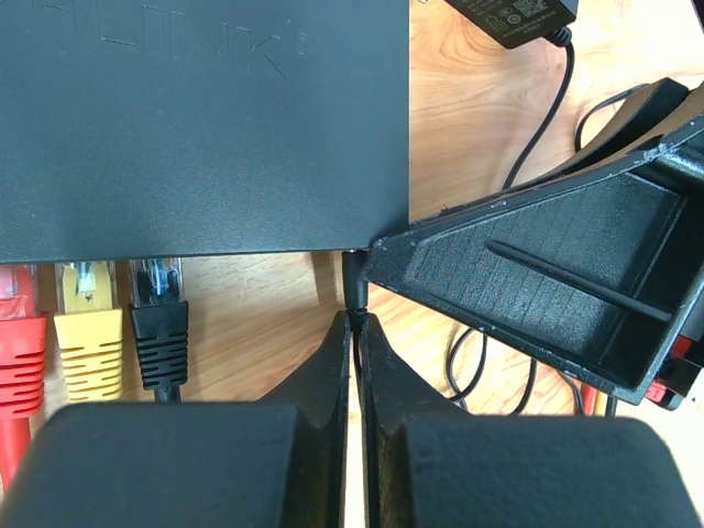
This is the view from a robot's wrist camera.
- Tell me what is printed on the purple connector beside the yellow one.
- No purple connector; red and black ones flank it.
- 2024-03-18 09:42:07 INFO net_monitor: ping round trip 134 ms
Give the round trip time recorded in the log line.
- 134 ms
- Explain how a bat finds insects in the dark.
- It makes high-pitched calls and listens for the echoes that bounce back.
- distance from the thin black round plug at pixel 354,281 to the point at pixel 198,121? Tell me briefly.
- About 62 millimetres, straight-line.
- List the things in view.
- Dark box, network cables, power adapter, black cables, gripper fingers, black plastic part, wooden surface
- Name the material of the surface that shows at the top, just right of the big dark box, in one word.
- Wood
